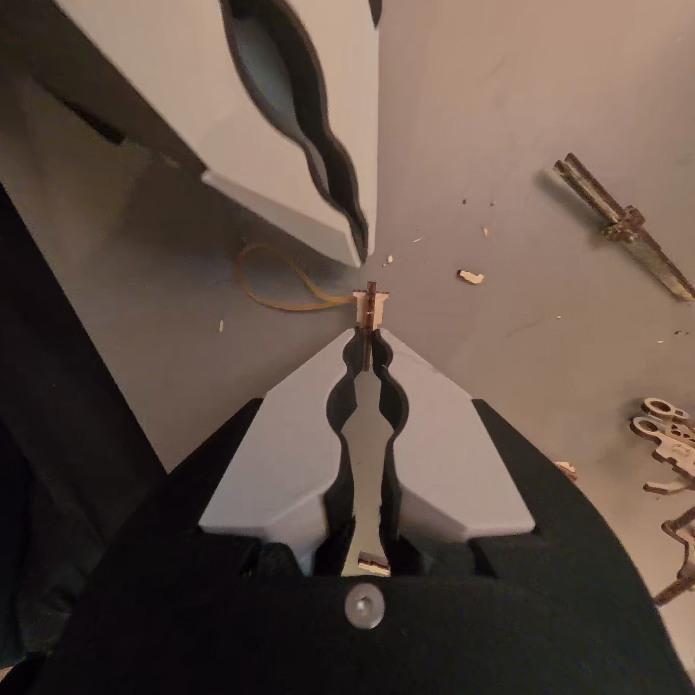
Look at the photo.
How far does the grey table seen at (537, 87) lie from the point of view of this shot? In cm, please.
14.2cm
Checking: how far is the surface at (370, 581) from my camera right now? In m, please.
0.050m
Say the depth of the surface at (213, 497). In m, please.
0.069m
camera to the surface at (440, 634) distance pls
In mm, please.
44mm
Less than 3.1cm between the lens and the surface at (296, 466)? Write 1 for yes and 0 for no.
0
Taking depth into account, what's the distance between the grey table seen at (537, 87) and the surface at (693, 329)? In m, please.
0.134m
